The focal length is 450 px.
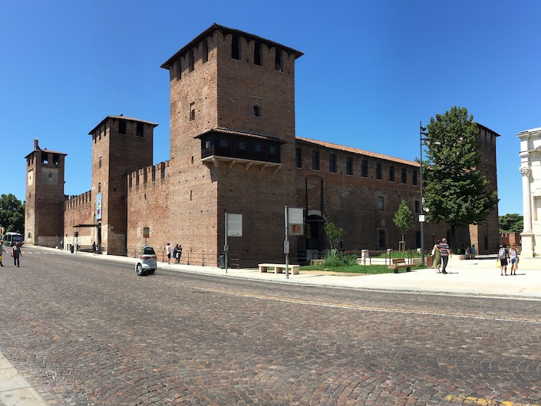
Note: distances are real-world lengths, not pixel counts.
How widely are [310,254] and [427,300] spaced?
26808 millimetres

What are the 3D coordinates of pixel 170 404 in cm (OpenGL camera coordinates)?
(-110, -221, -487)

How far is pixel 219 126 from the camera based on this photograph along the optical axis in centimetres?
3333

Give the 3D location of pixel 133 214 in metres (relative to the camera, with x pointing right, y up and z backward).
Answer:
(-15.11, -1.27, -48.88)

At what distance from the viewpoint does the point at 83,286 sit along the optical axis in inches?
645

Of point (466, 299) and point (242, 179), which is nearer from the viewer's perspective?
point (466, 299)

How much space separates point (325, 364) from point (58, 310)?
7.48 m

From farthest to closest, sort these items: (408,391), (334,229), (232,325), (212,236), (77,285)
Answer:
(334,229)
(212,236)
(77,285)
(232,325)
(408,391)

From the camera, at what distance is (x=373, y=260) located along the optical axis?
37.5 meters

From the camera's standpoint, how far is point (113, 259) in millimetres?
43456

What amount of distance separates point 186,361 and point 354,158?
141 ft

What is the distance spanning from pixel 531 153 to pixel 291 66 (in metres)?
20.5

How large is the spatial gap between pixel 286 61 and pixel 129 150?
2351cm

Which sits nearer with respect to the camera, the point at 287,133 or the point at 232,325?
the point at 232,325

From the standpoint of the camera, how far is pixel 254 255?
34291 millimetres

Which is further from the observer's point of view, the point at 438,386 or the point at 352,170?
the point at 352,170

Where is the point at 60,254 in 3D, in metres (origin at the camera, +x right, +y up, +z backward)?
(-24.49, -5.98, -51.13)

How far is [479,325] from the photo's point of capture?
9338 mm

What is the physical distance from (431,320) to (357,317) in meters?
1.59

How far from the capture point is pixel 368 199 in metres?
49.0

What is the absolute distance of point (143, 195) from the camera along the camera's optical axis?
46.4 metres

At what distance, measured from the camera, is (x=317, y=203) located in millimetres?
43397

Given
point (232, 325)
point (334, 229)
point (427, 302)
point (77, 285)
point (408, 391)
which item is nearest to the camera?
point (408, 391)
